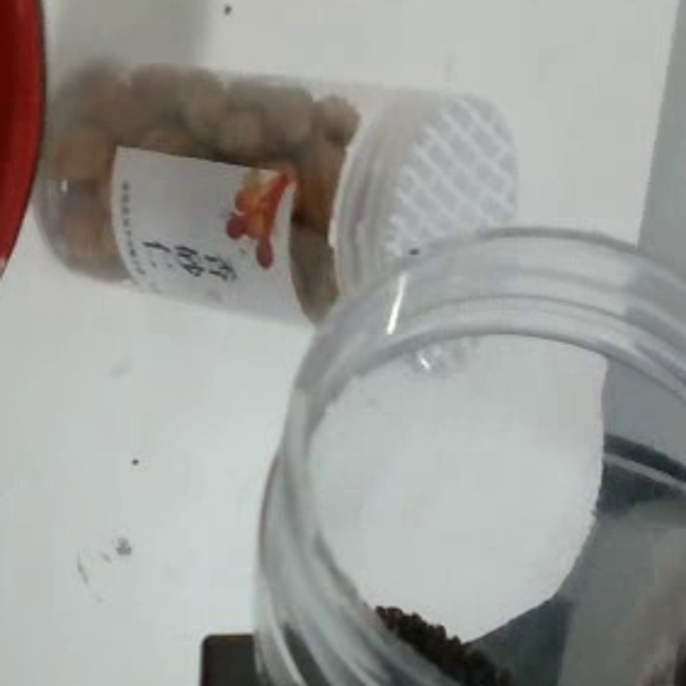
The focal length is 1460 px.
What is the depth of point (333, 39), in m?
0.514
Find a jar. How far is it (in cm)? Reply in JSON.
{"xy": [260, 195], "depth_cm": 36.7}
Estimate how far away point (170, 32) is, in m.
0.447
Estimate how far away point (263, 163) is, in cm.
37.0
